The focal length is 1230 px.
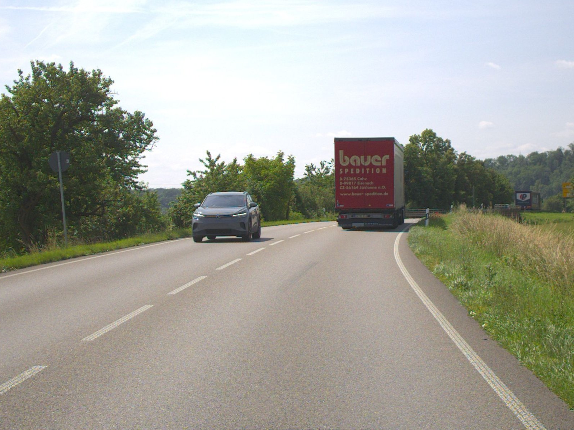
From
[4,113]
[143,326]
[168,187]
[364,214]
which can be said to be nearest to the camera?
[143,326]

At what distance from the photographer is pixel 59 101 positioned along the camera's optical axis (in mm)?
45682

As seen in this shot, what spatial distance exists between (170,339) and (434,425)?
5165mm

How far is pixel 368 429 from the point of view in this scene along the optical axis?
312 inches

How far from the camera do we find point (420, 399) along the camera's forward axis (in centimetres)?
911

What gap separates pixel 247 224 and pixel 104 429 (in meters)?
32.3

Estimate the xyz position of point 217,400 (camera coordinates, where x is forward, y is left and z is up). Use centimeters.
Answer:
(890, 50, -134)

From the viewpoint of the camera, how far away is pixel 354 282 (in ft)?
68.2

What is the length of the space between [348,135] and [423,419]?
4335cm

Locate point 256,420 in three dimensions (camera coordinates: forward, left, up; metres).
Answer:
(8.20, 0.21, -1.36)

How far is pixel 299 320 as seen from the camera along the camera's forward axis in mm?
14475

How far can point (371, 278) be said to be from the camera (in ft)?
71.2

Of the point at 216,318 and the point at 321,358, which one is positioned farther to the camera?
the point at 216,318

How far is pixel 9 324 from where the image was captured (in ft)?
46.2

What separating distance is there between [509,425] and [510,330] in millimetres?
4804

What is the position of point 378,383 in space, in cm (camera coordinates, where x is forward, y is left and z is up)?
(979, -73, -134)

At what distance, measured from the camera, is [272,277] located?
71.7 feet

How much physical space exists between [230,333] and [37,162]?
34274mm

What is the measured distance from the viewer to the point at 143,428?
7.89 m

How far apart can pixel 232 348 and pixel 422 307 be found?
16.2 ft

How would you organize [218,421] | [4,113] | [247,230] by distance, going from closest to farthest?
1. [218,421]
2. [247,230]
3. [4,113]

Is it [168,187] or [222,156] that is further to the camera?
[222,156]

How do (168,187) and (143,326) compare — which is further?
(168,187)
